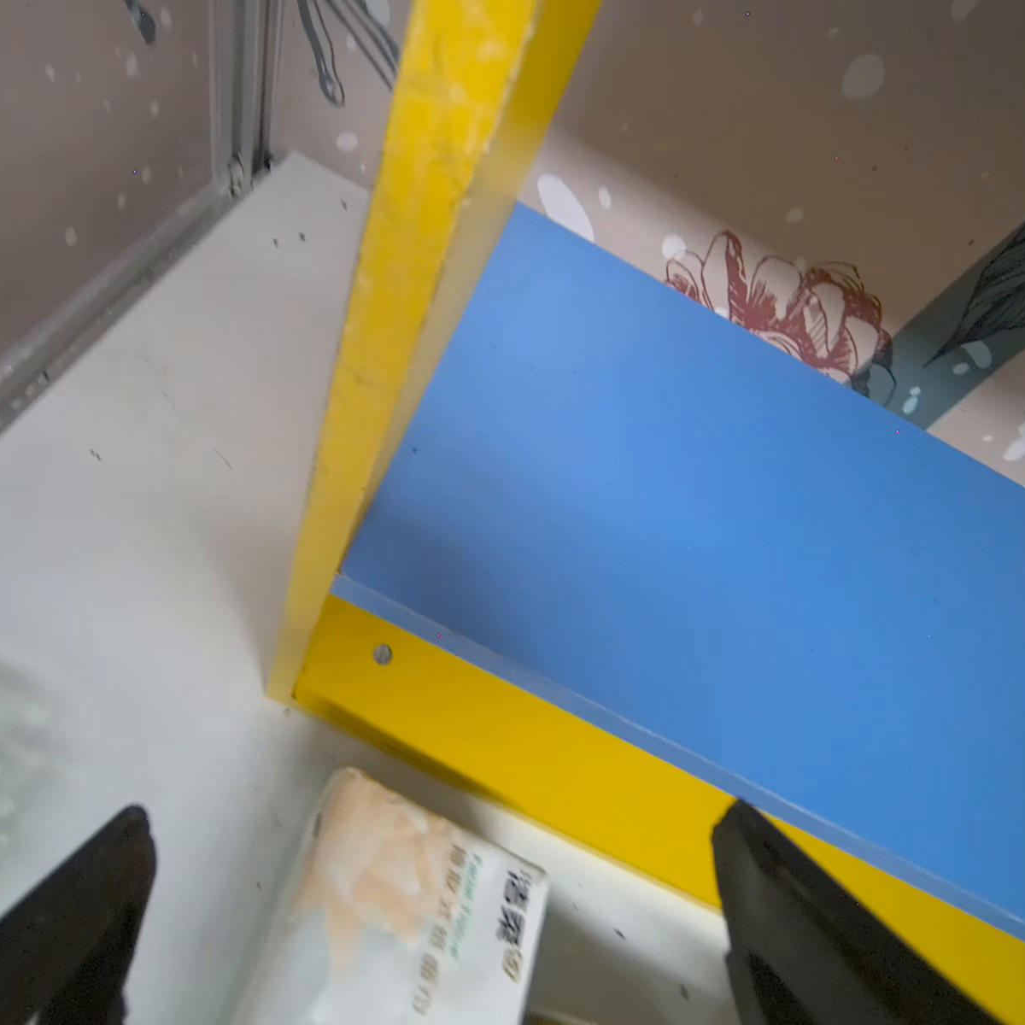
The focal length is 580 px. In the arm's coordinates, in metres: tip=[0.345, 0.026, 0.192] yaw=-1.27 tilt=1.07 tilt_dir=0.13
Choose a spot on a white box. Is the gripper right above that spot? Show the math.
White box: at (408, 898)
Spot straight below the gripper: (322, 865)
Gap right in the image ≈ 0.031 m
Gap up in the image ≈ -0.009 m
Image right, in the arm's axes = (cos(yaw), sin(yaw)) = (cos(-1.27), sin(-1.27)) = (0.296, -0.955)
Image up, in the arm's axes = (-sin(yaw), cos(yaw)) = (0.955, 0.296)
Move = gap right × image right + gap up × image up = 0.031 × (0.296, -0.955) + (-0.009) × (0.955, 0.296) = (0.001, -0.032) m
New position = tip + move = (0.345, 0.026) + (0.001, -0.032) = (0.346, -0.006) m
Distance to move = √(0.001² + (-0.032)²) = 0.032 m
Lined up (within 0.02 m)? 0.032 ≥ 0.02, so no
